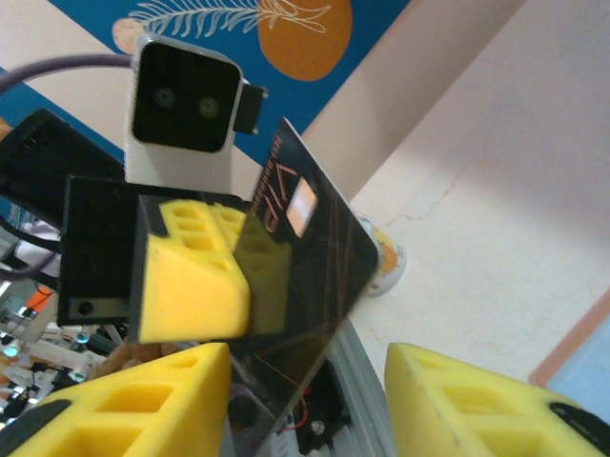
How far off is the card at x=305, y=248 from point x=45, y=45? 666 millimetres
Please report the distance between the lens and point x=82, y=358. 1143 millimetres
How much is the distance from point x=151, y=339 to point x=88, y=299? 66 millimetres
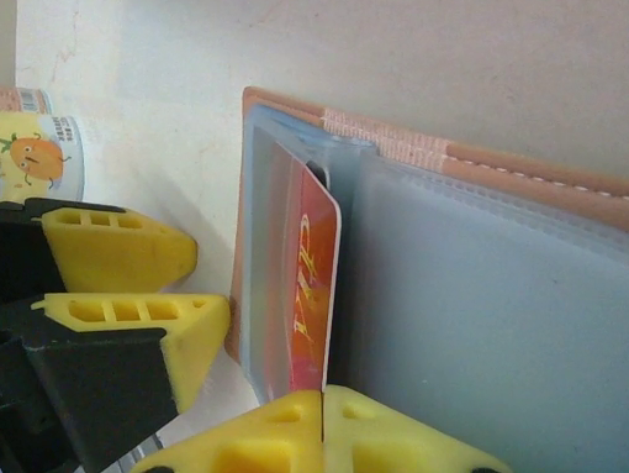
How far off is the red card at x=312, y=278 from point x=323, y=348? 18 millimetres
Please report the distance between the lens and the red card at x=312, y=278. 124 millimetres
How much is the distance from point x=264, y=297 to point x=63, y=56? 304 millimetres
